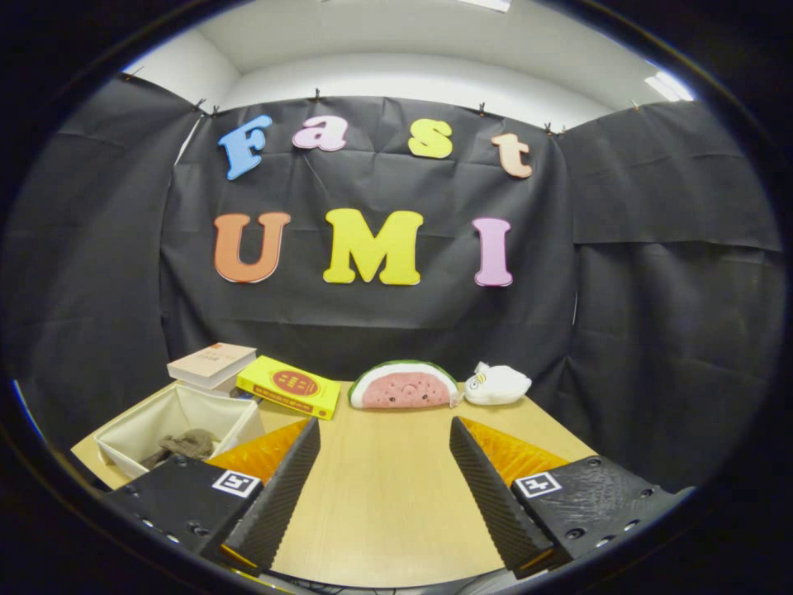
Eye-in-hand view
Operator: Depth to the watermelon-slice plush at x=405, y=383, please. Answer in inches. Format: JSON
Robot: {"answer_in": 25.8}
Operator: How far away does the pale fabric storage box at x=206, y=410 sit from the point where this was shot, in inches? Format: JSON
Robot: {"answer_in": 13.7}
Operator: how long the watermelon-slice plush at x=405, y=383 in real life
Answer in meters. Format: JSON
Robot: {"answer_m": 0.274}
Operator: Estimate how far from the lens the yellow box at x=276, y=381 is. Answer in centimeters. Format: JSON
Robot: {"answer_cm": 61.6}
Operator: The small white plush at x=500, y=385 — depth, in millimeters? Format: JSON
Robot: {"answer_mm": 651}
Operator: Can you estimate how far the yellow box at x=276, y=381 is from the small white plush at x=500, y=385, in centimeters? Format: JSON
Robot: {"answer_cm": 59.5}
